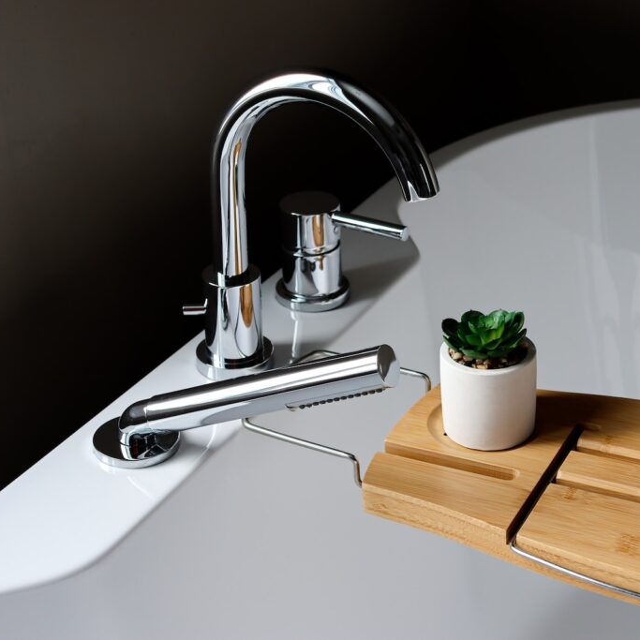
From the lens, point (502, 211) is about 160 cm away.
The estimated depth of the cylindrical chrome knob near (320, 249) from the camera is 124 cm.
The straight-line distance between the chrome faucet near (230, 208) and the cylindrical chrome knob near (320, 249) is 15 cm.
